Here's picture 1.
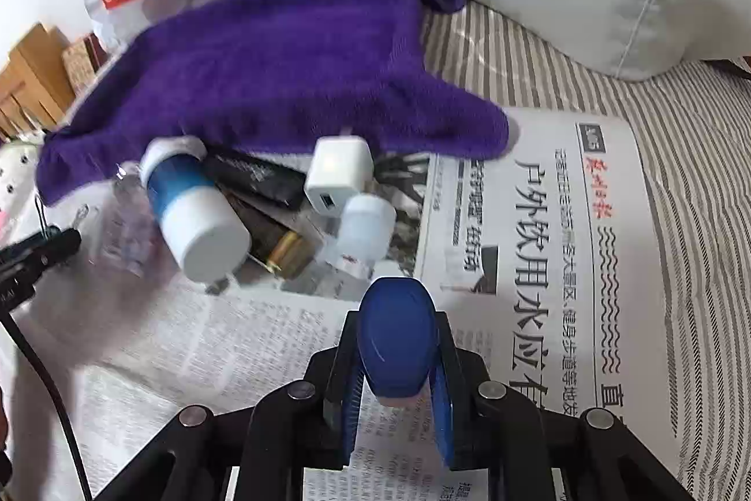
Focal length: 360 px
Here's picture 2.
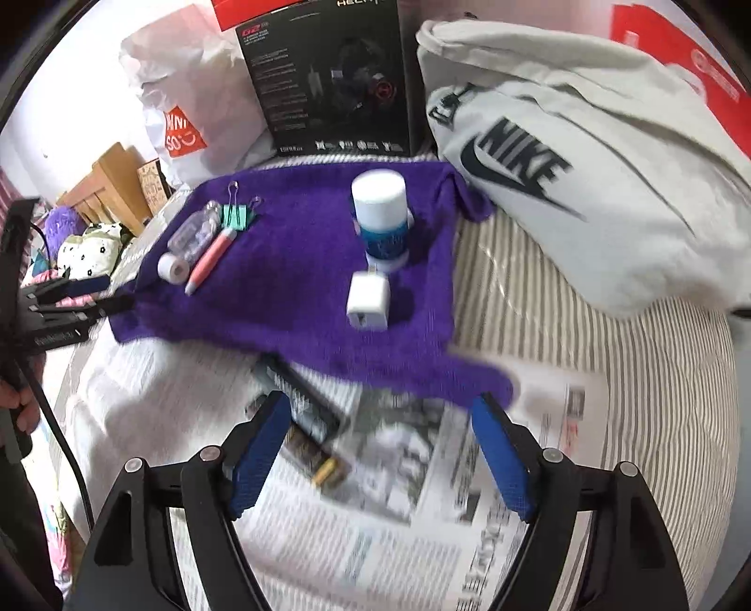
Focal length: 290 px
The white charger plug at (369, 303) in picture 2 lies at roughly 18.7 centimetres from the camera.
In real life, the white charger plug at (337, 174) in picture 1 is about 4.1 centimetres long.
